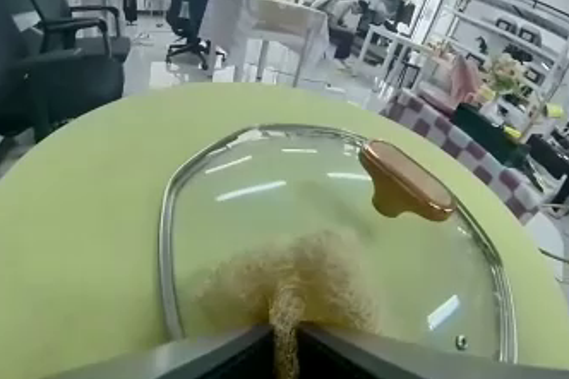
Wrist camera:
**Question:** open gripper how much for the handle near (407, 186)? Report lengths in cm.
**Answer:** around 4.1 centimetres

**Question:** Next: overall length of the handle near (407, 186). Report lengths in cm.
**Answer:** around 6.5 centimetres

**Question:** How far is the lid near (335, 216) from where the picture was taken? Report lengths in cm.
**Answer:** around 21.4 centimetres

**Question:** What's the depth to the handle near (407, 186)? Report lengths in cm.
**Answer:** around 14.8 centimetres

